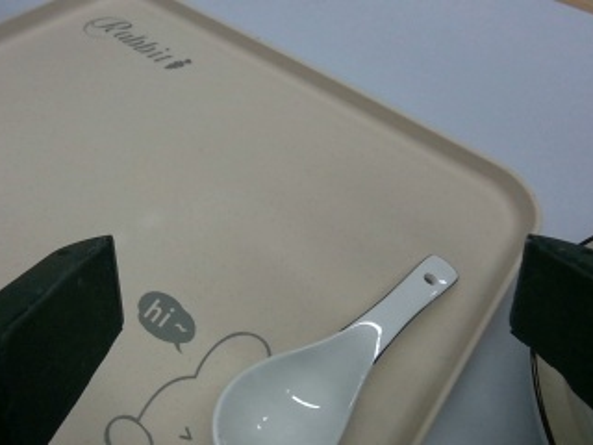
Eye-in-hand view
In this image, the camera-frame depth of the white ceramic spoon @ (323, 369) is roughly 16.5 cm.
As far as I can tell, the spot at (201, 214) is 21.3 cm from the camera.
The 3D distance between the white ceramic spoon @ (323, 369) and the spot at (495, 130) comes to 19.4 cm.
